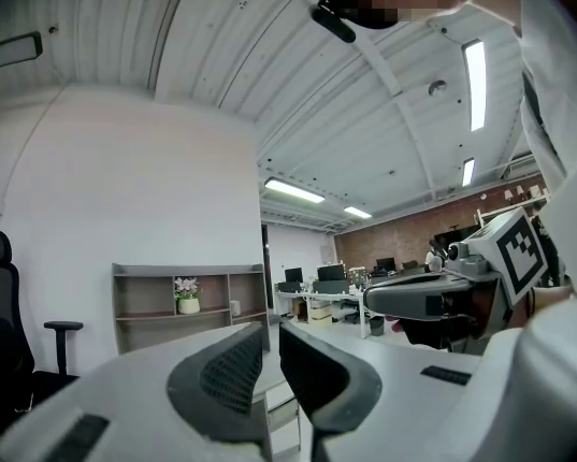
Input: Which is nearer to the camera, would you say: the surface at column 371, row 204 or the surface at column 208, row 300?
Output: surface at column 208, row 300
Input: From this vantage point, how far off is the surface at column 240, row 250 in feet? Leave out the unit.
Output: 4
Input: nearer the camera? the surface at column 332, row 350 or the shelf seen at column 214, row 311
Output: surface at column 332, row 350
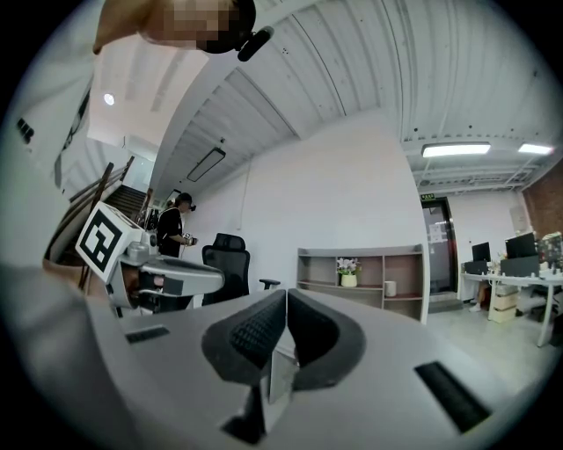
Input: Which is nearer to the camera, would you say: the flower pot seen at column 349, row 278 or the surface at column 230, row 250?
Output: flower pot seen at column 349, row 278
Input: From this vantage point, how far off is the surface at column 293, row 188 in feet? Leave out the unit.
Output: 5
Input: nearer the camera? the surface at column 235, row 182 or the surface at column 244, row 245
Output: surface at column 244, row 245
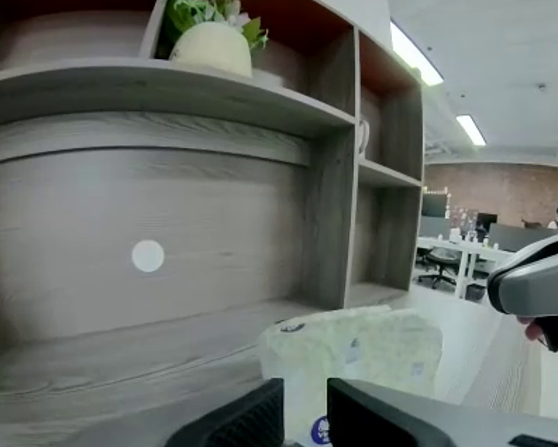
Input: Which is nearer to the camera, would you say: the surface at column 460, row 192 or the surface at column 416, row 356?
Output: surface at column 416, row 356
Input: From this vantage point, how far off is the surface at column 196, row 292 in feet? Leave out the unit.
Output: 1
Input: nearer the camera? the surface at column 295, row 291 or the surface at column 150, row 181
Output: surface at column 150, row 181
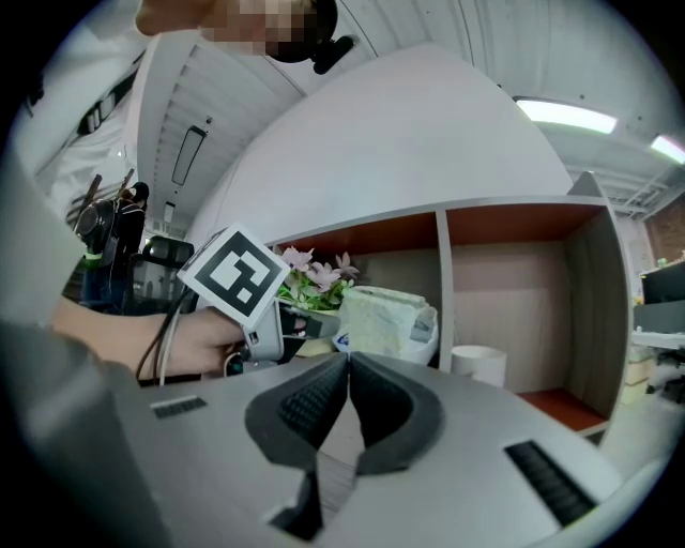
Input: Which is nearer to the camera, would you say: the surface at column 467, row 353 or the vertical divider seen at column 445, row 290?
Output: vertical divider seen at column 445, row 290
Input: From this vantage point, how far off is the surface at column 460, row 146 in feet? Leave out the unit.
Output: 1
Input: nearer the camera? the surface at column 446, row 231 or the surface at column 289, row 126
Output: surface at column 446, row 231
